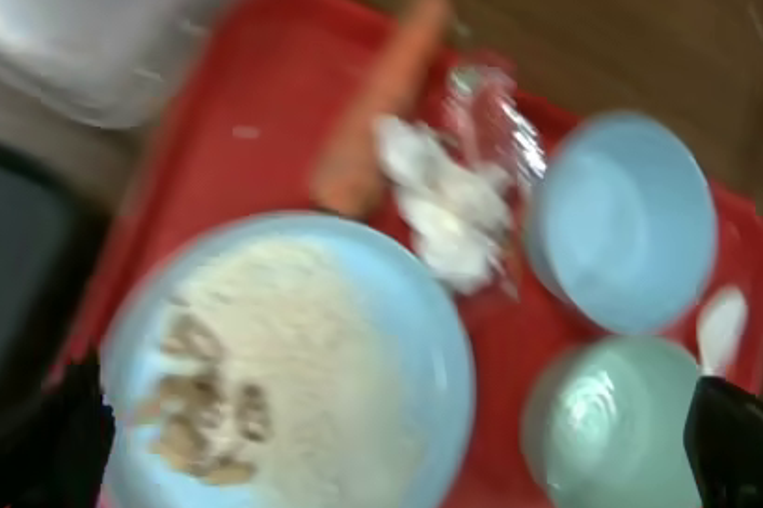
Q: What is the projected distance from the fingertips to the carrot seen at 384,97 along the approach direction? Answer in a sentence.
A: Measured along the approach axis, the fingertips are short of the carrot seen at 384,97 by 0.228 m.
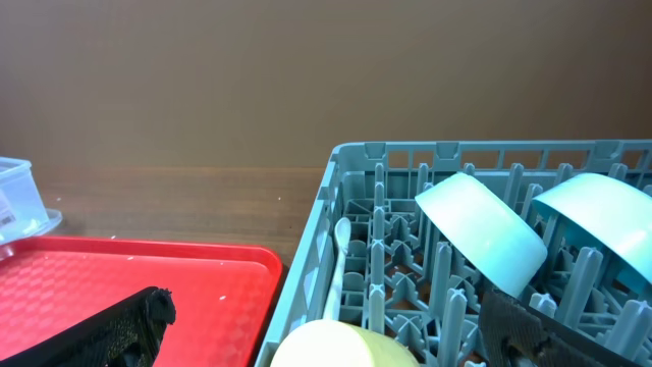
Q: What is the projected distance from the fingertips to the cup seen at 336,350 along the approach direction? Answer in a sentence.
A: Measured along the approach axis, the fingertips are short of the cup seen at 336,350 by 0.040 m.
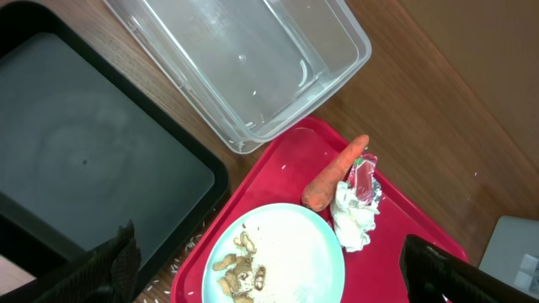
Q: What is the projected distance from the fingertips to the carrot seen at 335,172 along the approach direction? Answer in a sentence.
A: Measured along the approach axis, the fingertips are short of the carrot seen at 335,172 by 0.239 m.
